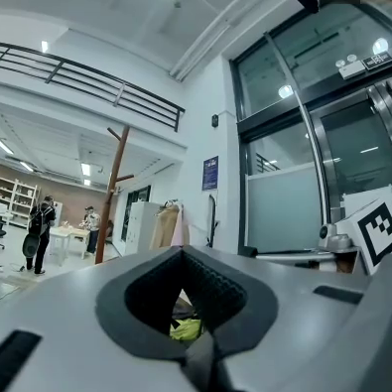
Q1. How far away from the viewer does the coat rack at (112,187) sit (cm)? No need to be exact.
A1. 64 cm.

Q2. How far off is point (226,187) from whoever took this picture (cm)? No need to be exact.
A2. 180 cm.

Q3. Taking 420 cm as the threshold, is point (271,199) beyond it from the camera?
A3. No.

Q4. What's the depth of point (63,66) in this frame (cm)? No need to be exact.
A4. 145 cm.

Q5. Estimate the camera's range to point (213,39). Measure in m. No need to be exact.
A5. 2.04 m.

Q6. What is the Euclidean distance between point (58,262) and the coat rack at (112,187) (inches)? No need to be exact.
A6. 156 in.

